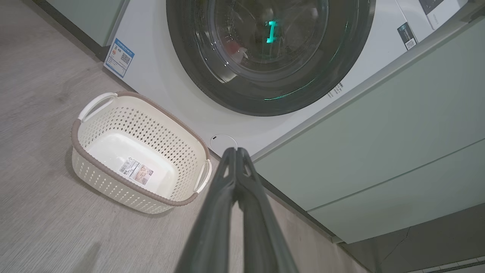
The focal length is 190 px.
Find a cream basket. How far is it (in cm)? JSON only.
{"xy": [140, 154], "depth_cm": 56.6}
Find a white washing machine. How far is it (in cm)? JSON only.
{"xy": [250, 65], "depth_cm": 55.9}
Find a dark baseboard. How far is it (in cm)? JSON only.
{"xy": [100, 50], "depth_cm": 62.6}
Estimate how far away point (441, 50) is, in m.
0.439
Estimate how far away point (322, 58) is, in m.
0.477
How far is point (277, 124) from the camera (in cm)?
64.2
